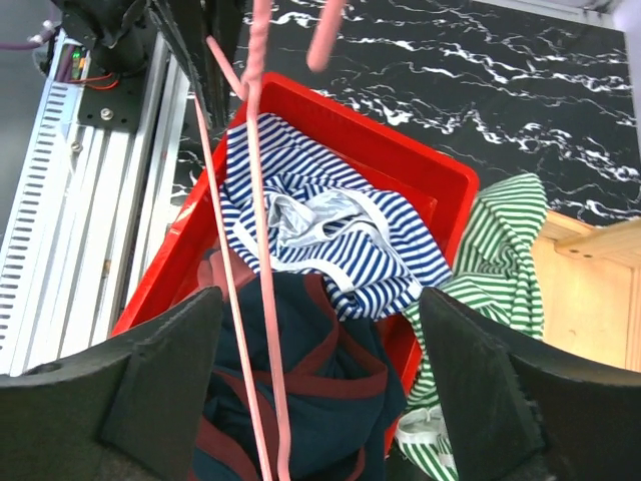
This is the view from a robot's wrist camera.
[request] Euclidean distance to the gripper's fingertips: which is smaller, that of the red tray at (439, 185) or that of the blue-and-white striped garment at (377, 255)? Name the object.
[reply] blue-and-white striped garment
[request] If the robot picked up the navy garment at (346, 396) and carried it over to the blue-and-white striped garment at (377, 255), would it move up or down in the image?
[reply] up
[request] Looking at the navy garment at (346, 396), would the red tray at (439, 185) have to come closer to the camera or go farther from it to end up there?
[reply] closer
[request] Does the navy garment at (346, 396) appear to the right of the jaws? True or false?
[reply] True
